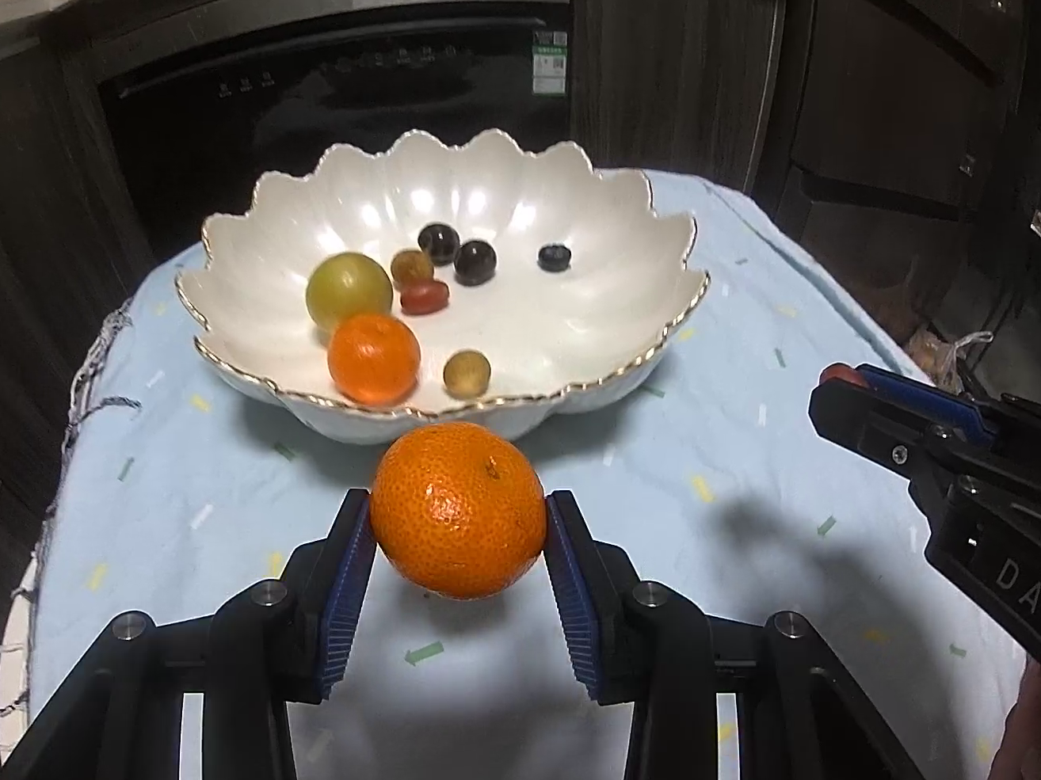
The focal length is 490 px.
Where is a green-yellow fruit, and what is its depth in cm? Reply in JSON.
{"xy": [347, 284], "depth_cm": 23.9}
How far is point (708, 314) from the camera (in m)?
0.28
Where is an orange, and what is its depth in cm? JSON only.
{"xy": [457, 513], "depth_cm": 9.9}
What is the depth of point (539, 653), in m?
0.16
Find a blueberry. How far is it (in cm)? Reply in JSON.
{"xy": [474, 260], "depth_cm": 29.1}
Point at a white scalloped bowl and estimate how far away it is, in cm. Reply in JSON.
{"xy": [576, 338], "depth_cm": 26.0}
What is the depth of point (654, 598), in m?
0.07
